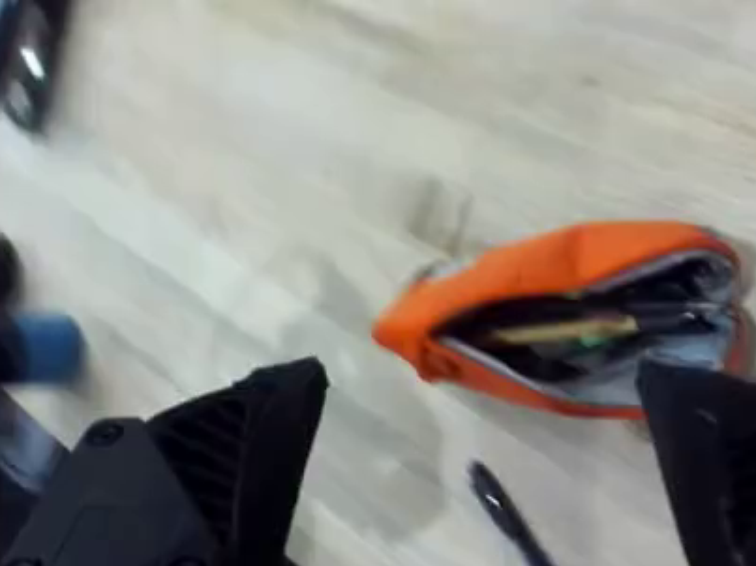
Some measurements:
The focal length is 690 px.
breadth of the bag at x=533, y=327 (inches): 4.0
the bag at x=533, y=327 longest visible dimension (inches): 8.6
estimated 3D distance, the dark pen at x=499, y=506 to the bag at x=533, y=327 (inches): 5.3
the bag at x=533, y=327 camera distance (inches): 16.8
the dark pen at x=499, y=506 camera range (inches): 18.6
